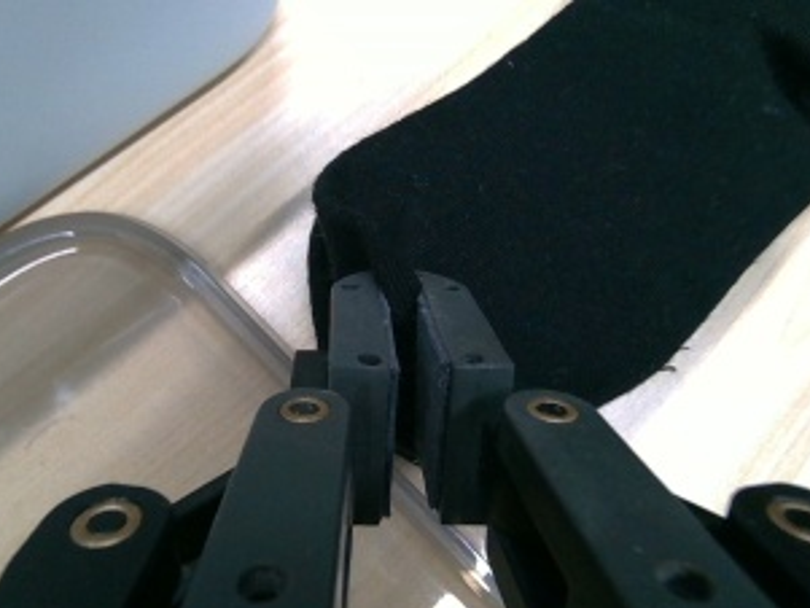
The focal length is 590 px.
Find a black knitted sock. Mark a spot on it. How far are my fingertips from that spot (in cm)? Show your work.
Where the fingertips would meet: at (407, 333), depth ≈ 11.2 cm
Black knitted sock: at (590, 186), depth ≈ 15.0 cm
Ahead = object depth − fingertip depth = 15.0 − 11.2 = 3.8 cm
Right of the fingertips ≈ 5.1 cm
Down from the fingertips ≈ -3.7 cm
Distance = √(ahead² + right² + down²) = √(3.8² + 5.1² + (-3.7)²) = 7.4 cm
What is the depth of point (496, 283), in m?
0.132
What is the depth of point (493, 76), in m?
0.164
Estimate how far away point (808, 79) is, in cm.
16.7
